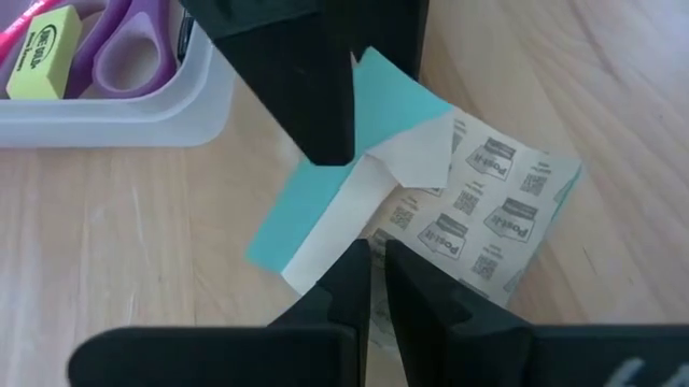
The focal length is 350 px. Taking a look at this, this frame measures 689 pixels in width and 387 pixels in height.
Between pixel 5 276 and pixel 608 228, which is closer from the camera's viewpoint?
pixel 608 228

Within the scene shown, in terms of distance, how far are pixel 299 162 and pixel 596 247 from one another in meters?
0.092

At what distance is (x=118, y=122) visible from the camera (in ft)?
0.401

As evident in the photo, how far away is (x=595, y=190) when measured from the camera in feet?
0.328

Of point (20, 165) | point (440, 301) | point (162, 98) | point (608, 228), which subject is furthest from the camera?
point (20, 165)

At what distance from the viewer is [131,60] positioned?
0.142m

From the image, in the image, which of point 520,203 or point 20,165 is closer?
point 520,203

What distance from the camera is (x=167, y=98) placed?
0.390 feet

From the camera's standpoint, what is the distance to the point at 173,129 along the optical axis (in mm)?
124

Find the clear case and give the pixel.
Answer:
(118, 113)

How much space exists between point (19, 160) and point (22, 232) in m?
0.033

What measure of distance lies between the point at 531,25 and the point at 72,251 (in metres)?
0.183

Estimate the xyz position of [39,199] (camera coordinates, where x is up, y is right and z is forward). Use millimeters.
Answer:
(-1, -121, 135)

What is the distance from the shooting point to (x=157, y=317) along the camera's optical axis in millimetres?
112

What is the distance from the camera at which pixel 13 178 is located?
0.460ft

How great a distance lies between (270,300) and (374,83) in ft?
0.256

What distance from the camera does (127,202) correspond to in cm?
12.7

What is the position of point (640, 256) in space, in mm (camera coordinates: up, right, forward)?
(-16, 80, 94)
